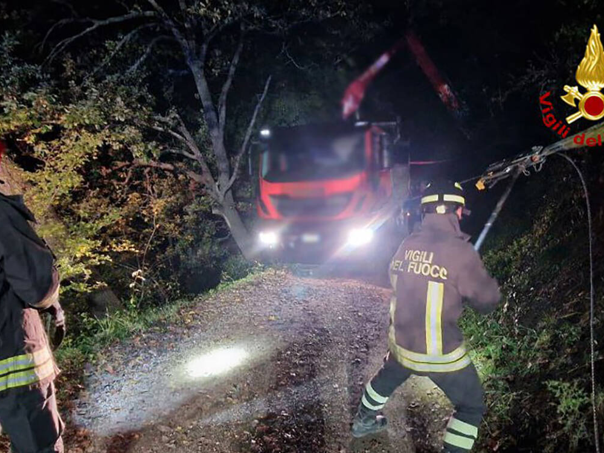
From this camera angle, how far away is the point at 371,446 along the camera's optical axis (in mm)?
3308

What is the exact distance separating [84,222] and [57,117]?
1.98 metres

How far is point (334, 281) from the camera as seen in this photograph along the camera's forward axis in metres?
8.23

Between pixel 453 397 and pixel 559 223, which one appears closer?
pixel 453 397

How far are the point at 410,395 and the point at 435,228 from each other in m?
1.97

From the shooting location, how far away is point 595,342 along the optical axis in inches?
125

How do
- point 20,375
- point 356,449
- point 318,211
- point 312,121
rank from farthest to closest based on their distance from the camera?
point 312,121
point 318,211
point 356,449
point 20,375

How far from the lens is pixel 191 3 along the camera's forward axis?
9.60m

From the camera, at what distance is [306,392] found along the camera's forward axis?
4.10m

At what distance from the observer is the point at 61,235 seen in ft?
20.1

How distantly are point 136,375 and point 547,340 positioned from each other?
429 centimetres

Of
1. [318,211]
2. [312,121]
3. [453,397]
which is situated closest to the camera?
[453,397]

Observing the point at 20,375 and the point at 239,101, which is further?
the point at 239,101

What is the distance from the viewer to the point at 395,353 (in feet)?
9.57

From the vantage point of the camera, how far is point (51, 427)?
7.24 ft

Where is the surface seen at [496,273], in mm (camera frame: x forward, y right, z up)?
(5863, 2807, -679)

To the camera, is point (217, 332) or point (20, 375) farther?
point (217, 332)

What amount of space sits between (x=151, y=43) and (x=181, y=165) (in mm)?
3044

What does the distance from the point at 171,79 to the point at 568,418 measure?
36.4 feet

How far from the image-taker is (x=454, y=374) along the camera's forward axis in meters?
2.71

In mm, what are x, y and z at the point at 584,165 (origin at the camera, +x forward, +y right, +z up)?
(4715, 3259, 709)

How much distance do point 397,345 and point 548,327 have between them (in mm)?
1927

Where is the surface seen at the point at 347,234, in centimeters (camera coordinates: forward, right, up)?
(790, 89, -16)
